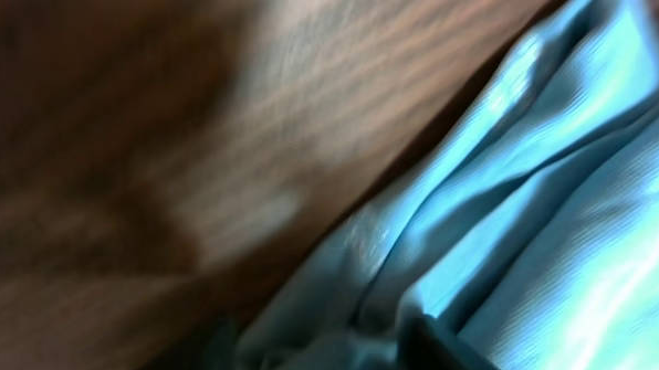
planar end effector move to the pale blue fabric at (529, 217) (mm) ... right 57 / up 25
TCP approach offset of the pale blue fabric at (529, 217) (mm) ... 16
